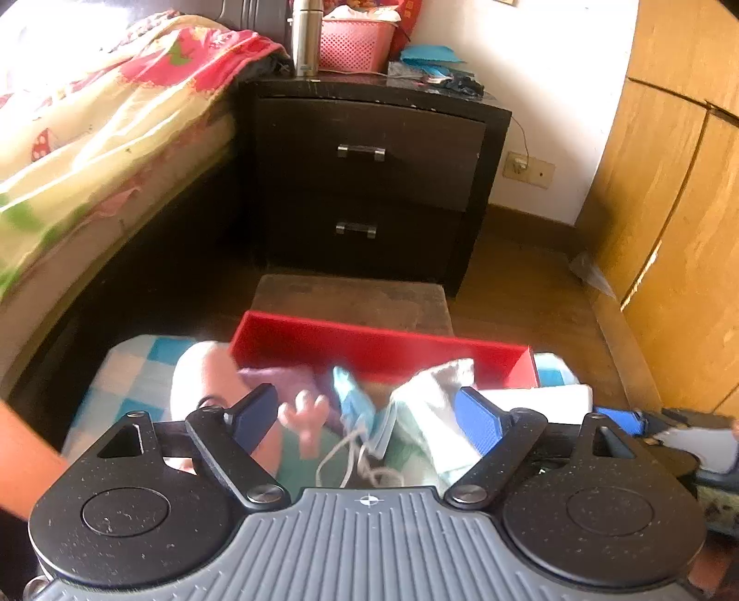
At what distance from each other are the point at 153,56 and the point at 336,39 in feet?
1.351

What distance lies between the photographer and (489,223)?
3.556 feet

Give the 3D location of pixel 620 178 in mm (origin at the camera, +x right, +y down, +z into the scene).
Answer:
(725, -387, 744)

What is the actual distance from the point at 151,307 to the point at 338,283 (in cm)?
30.2

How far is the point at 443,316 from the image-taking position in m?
0.459

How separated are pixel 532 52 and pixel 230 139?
0.849 meters

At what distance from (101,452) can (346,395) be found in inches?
8.21

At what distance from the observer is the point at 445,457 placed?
0.748 ft

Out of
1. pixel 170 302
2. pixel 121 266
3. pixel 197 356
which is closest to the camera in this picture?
pixel 197 356

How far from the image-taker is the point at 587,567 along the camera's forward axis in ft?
0.114

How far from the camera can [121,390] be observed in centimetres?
30.2

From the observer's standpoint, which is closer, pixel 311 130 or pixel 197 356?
pixel 197 356

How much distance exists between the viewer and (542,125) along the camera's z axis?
2.750ft

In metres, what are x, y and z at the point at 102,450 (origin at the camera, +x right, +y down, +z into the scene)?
(-0.068, 0.035, 0.063)

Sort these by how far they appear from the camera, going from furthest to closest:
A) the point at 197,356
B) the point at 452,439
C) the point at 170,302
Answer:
the point at 170,302 > the point at 452,439 > the point at 197,356

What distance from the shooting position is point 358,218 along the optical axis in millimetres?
734

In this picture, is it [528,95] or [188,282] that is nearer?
[188,282]

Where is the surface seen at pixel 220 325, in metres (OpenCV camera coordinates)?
(-0.313, 0.026, 0.682)

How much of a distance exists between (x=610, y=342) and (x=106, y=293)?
1.092 m

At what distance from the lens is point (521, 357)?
31.8 cm

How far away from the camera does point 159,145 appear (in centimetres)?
38.5

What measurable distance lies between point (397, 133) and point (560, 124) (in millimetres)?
630

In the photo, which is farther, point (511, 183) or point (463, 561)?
point (511, 183)
